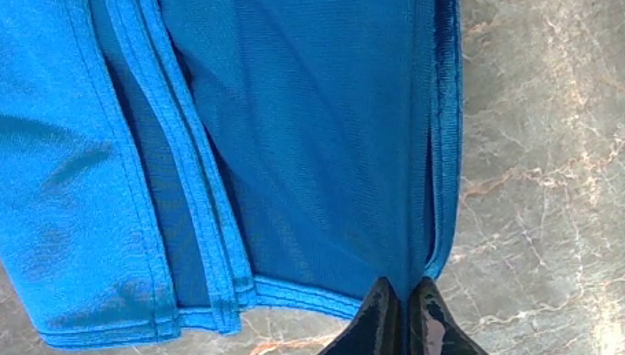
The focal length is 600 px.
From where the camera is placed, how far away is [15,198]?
204 millimetres

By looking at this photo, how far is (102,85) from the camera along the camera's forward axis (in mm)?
187

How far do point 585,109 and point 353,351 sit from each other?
0.120 m

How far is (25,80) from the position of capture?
0.190 meters

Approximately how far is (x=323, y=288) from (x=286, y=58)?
78mm

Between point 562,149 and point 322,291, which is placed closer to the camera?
point 562,149

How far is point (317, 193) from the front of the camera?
0.188 meters

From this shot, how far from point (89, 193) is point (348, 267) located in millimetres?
85

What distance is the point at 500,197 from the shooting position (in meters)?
0.189

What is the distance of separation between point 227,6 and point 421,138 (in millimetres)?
66

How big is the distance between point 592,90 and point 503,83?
2.8cm

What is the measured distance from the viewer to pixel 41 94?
0.191 meters

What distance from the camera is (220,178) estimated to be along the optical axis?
7.67 inches

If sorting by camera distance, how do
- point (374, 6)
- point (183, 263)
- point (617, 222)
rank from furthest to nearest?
point (183, 263) > point (617, 222) > point (374, 6)

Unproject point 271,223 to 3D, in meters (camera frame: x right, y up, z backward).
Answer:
(-0.013, -0.015, -0.199)

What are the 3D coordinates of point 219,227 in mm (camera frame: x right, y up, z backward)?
(-30, -17, -201)

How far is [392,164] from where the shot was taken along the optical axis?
0.181 meters

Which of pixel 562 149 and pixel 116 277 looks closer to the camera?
pixel 562 149

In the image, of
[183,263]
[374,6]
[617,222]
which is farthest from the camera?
[183,263]

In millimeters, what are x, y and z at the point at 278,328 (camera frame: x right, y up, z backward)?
(-12, -56, -223)

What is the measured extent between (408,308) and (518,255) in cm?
9.4

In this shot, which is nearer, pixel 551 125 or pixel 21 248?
pixel 551 125

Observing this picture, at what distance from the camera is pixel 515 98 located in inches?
6.91
